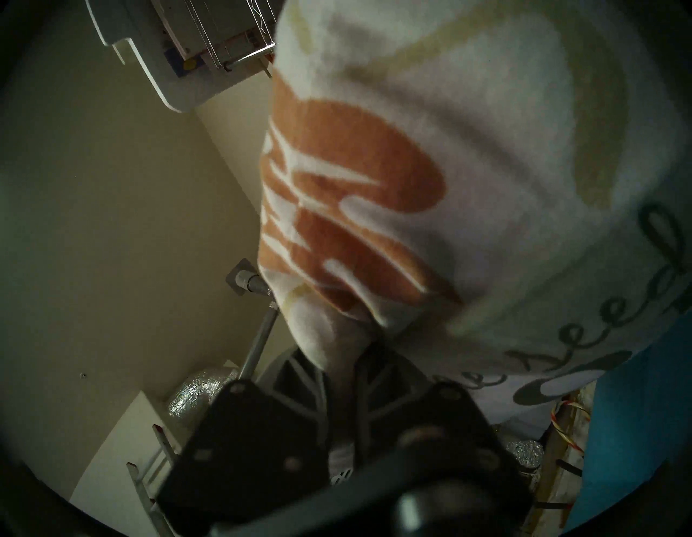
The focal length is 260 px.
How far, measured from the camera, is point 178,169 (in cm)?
173.2

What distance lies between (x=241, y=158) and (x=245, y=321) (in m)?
1.530

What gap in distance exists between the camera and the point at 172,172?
1.706 metres

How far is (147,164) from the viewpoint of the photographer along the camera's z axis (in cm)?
155.9

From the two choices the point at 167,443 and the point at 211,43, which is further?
the point at 167,443

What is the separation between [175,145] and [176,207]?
1.424ft

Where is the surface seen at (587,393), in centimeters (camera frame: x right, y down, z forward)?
(118.9, 61.9, 103.5)

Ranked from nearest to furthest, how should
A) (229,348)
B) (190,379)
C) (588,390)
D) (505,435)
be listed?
(588,390) → (505,435) → (190,379) → (229,348)

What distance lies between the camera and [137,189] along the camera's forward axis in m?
1.549

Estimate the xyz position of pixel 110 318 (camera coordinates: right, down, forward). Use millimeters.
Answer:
(-1610, 359, 1570)

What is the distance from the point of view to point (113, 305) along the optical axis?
61.92 inches

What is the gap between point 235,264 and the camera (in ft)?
7.670

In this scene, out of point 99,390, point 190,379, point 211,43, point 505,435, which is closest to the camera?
point 211,43

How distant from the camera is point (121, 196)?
58.02 inches

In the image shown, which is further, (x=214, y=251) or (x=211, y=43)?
(x=214, y=251)

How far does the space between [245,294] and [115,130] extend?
65.59 inches

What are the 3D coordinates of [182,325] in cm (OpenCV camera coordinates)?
(-133.0, 47.8, 203.6)

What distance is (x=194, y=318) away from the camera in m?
2.115

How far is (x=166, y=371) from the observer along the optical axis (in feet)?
6.515

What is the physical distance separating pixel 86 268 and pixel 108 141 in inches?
31.66

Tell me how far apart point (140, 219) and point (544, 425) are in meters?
2.704

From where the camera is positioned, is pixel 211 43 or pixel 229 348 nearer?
pixel 211 43

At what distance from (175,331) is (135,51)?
200.0 centimetres
